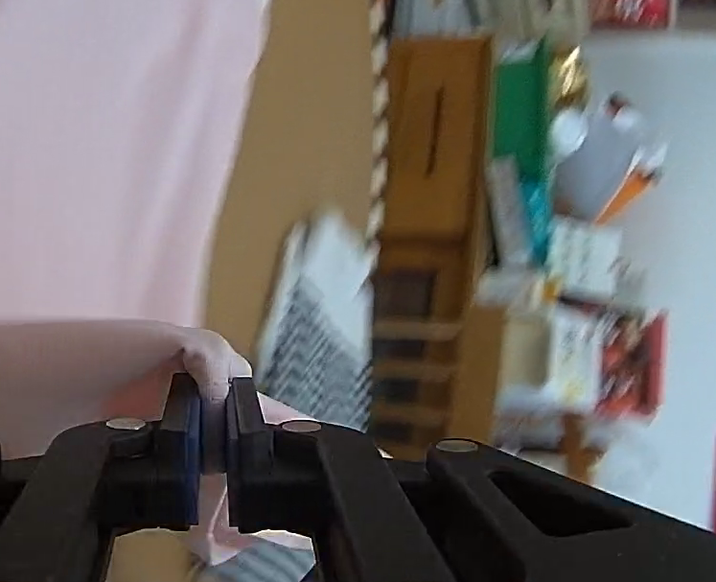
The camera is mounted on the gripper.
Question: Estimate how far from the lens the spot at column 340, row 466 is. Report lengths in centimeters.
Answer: 9.2 cm

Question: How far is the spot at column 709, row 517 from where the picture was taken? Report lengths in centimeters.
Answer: 120.6 cm

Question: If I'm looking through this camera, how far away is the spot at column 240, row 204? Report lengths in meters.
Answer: 0.470 m

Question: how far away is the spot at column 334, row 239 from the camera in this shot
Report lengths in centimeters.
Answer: 61.8 cm

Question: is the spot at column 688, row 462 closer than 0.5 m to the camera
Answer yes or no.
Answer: No

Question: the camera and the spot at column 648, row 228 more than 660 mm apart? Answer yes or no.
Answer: Yes

